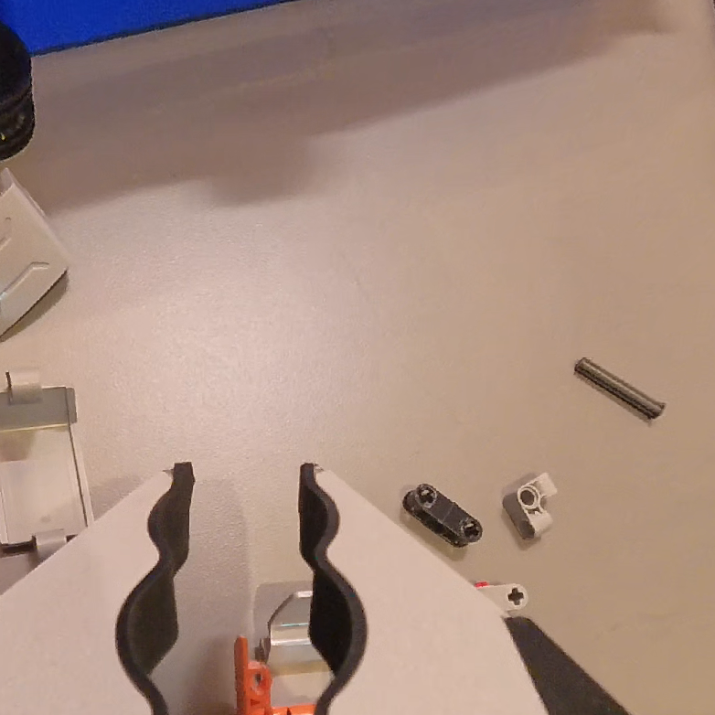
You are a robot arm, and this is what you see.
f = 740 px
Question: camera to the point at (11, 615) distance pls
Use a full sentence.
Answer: The estimated depth of the point at (11, 615) from the camera is 0.083 meters.

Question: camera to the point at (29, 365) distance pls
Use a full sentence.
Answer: The estimated depth of the point at (29, 365) from the camera is 0.196 meters.

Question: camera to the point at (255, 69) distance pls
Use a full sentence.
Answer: The estimated depth of the point at (255, 69) from the camera is 0.269 meters.

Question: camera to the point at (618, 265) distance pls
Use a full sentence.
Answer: The estimated depth of the point at (618, 265) from the camera is 0.287 meters.

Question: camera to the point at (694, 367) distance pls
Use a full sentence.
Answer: The estimated depth of the point at (694, 367) from the camera is 0.279 meters.

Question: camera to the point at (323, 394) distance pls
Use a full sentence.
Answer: The estimated depth of the point at (323, 394) from the camera is 0.224 meters.

